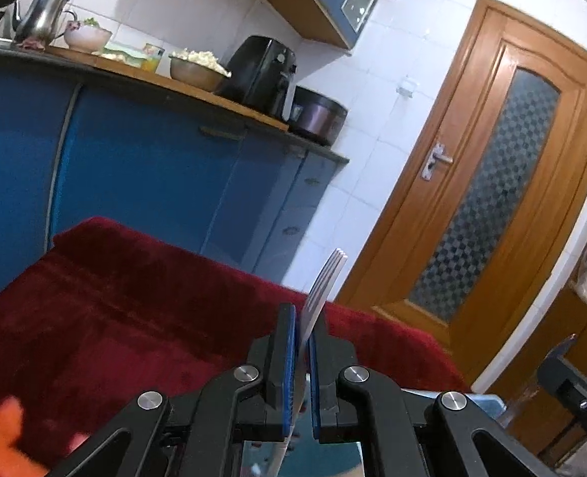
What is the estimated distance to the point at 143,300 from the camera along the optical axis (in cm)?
27.9

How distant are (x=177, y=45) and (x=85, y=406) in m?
1.138

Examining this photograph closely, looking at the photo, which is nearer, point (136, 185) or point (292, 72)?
point (136, 185)

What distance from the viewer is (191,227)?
0.774 metres

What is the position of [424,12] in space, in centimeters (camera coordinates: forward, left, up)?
(115.7, -64.9, 113.4)

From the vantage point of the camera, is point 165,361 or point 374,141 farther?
point 374,141

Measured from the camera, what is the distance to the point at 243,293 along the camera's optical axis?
379mm

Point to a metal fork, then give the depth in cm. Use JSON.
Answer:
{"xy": [329, 274], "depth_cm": 11.3}

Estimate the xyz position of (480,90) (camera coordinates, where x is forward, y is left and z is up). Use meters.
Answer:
(1.125, -0.855, 0.677)

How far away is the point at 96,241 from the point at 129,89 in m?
0.264

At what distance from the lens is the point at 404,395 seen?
0.071 meters

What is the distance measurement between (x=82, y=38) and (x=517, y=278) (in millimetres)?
1746

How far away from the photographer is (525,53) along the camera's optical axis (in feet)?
3.217

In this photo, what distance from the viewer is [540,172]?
1.053m

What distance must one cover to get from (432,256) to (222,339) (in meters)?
1.261

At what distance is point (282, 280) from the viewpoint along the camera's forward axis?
1.662 meters

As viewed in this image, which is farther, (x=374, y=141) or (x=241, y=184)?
(x=374, y=141)

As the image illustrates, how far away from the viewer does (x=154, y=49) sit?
797 mm
